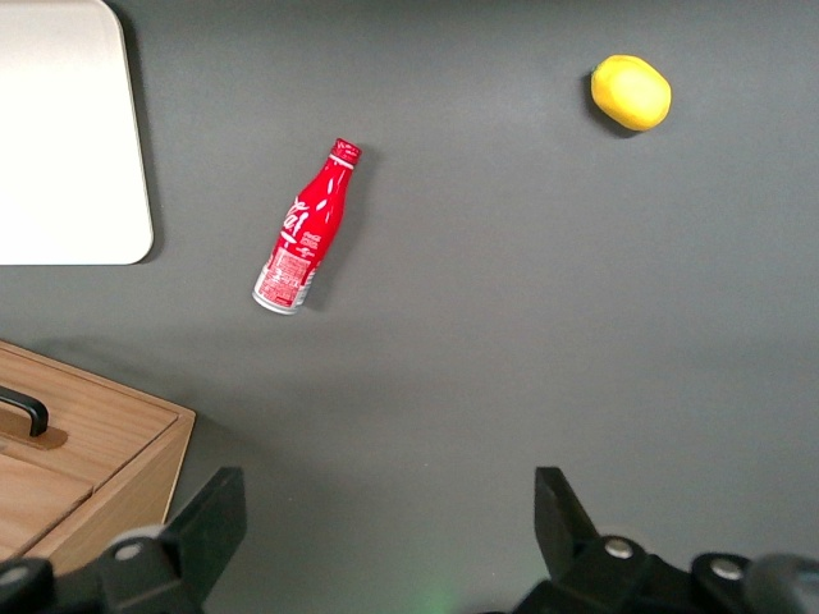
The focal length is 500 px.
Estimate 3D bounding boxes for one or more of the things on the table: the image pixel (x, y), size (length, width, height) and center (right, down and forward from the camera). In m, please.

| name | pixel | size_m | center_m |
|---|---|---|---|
| yellow lemon | [627, 88] | [0.078, 0.055, 0.037] | [0.213, -0.209, 0.479] |
| red bottle | [312, 220] | [0.184, 0.051, 0.047] | [-0.100, -0.082, 0.512] |

